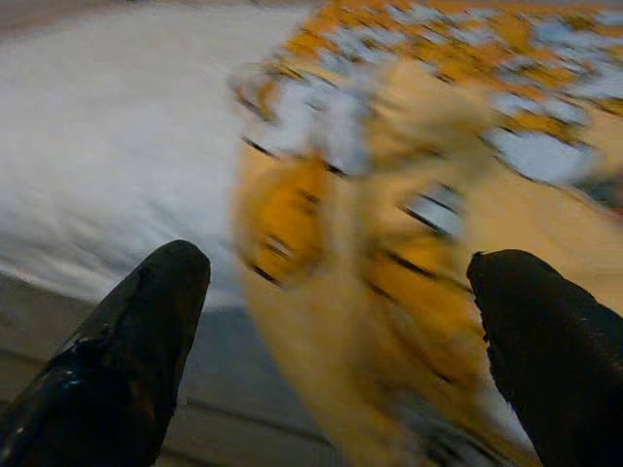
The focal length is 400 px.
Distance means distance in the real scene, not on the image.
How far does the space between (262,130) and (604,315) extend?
45.0 centimetres

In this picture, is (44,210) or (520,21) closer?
(44,210)

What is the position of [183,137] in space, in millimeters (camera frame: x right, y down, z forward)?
(-174, -130, 549)

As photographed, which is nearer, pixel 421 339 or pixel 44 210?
pixel 421 339

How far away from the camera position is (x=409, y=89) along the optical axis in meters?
0.386

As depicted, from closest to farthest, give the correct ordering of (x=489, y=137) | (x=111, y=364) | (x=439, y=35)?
(x=111, y=364), (x=489, y=137), (x=439, y=35)

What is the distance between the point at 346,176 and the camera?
346mm

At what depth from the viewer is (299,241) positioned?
36.1 cm

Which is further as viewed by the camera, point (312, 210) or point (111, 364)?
point (312, 210)

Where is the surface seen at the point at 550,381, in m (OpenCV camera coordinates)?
(0.043, 0.027, 0.070)

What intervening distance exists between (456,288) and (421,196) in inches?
3.58

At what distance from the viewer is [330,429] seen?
1.290ft

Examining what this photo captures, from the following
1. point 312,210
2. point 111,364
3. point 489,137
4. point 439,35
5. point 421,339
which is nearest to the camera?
point 111,364

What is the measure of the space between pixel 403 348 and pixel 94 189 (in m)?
0.397

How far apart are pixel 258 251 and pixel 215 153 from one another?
0.185 meters

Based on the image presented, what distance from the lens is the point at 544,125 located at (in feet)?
1.721

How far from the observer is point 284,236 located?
1.219 feet

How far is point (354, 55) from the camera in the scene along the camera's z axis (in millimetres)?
781

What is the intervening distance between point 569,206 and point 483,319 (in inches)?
15.10

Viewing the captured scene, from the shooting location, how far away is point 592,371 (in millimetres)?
61

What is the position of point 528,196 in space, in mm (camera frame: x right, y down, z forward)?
(232, -38, 417)

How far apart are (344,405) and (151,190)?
317 millimetres

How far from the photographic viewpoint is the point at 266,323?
1.283ft
